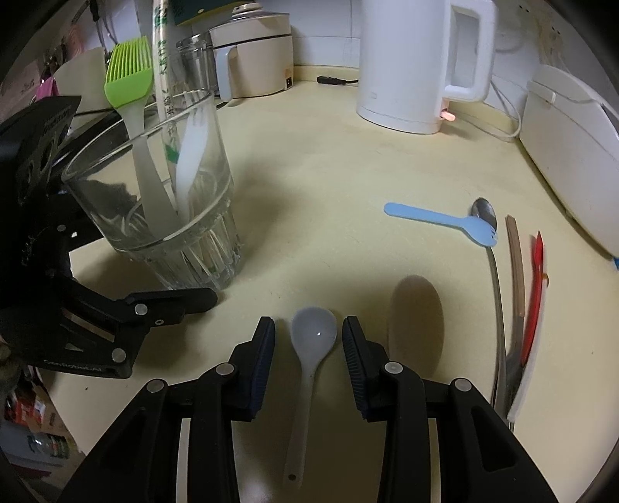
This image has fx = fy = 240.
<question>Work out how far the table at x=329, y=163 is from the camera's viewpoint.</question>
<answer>22.4 cm</answer>
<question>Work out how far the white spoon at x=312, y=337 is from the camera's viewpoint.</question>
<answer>12.0 cm</answer>
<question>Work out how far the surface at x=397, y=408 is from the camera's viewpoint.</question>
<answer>5.8 cm</answer>
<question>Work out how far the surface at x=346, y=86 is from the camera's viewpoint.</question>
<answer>41.1 cm</answer>
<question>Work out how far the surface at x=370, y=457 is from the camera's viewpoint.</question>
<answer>8.7 cm</answer>
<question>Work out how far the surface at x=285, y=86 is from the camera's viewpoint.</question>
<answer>39.8 cm</answer>
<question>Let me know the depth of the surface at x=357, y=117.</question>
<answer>30.1 cm</answer>
